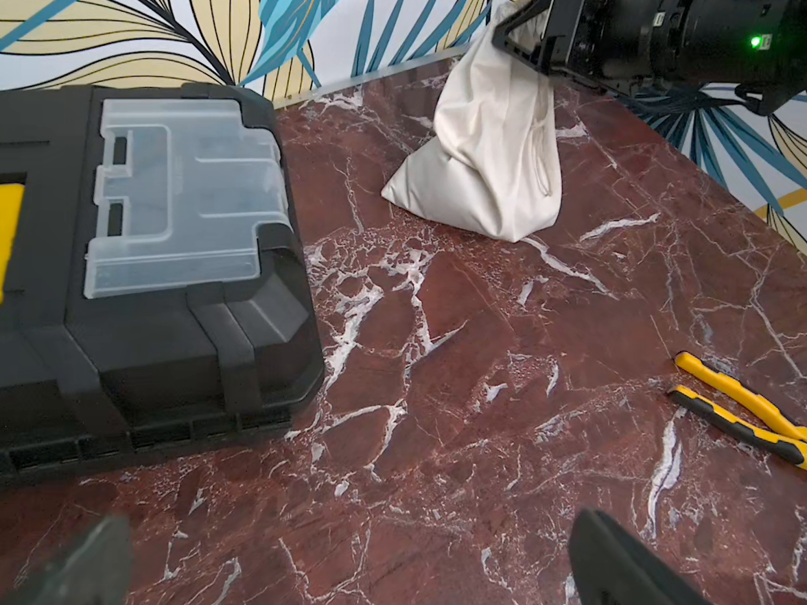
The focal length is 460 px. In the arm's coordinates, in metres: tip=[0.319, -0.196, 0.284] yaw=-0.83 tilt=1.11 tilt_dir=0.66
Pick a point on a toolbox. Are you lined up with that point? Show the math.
Toolbox: at (0, 285)
Where the gripper would land, going straight down: (288, 602)
Gap right in the picture ~ -0.148 m
Gap up in the picture ~ 0.105 m
Picture right, in the arm's axes = (cos(yaw), sin(yaw)) = (cos(-0.83), sin(-0.83)) = (0.675, -0.738)
Picture up, in the arm's axes = (-sin(yaw), cos(yaw)) = (0.738, 0.675)
Move = gap right * picture right + gap up * picture up = -0.148 * (0.675, -0.738) + 0.105 * (0.738, 0.675) = (-0.022, 0.180) m
New position = tip + move = (0.319, -0.196) + (-0.022, 0.180) = (0.297, -0.016) m
Distance to move = sqrt((-0.022)**2 + 0.180**2) = 0.181 m
Lined up (within 0.02 m)? 0.181 >= 0.02, so no
